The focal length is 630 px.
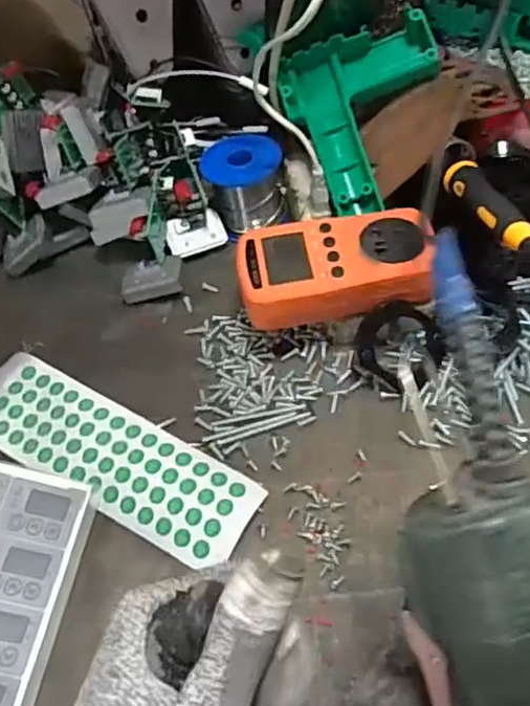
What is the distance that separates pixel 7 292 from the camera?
502 mm

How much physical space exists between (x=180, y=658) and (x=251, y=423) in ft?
0.657

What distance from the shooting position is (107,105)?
1.728 ft

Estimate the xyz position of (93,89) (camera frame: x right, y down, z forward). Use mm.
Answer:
(-142, -218, 520)

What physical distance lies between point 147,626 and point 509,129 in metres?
0.420

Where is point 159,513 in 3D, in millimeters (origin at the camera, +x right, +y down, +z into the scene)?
(-60, 92, 371)

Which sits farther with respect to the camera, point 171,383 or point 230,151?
point 230,151

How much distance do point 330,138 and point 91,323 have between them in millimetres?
223

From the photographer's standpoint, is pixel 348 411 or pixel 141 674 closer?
pixel 141 674

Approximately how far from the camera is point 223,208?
50.6 centimetres

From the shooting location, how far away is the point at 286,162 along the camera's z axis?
513 millimetres

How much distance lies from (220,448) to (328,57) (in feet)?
0.999

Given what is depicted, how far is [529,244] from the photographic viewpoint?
0.343m

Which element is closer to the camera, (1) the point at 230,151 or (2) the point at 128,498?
(2) the point at 128,498

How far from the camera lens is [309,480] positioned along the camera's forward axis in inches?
15.02

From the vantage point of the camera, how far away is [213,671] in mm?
210

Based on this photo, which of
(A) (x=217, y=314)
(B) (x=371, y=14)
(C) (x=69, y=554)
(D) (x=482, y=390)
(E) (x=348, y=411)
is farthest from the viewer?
(B) (x=371, y=14)

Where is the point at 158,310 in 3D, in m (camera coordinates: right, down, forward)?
(-0.079, -0.032, 0.474)

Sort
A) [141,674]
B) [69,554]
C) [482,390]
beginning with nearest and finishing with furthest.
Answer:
[482,390] → [141,674] → [69,554]

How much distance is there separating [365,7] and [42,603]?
20.57 inches

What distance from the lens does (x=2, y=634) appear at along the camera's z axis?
13.40 inches

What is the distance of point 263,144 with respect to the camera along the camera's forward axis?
492mm

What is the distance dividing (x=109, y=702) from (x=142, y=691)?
0.011 m
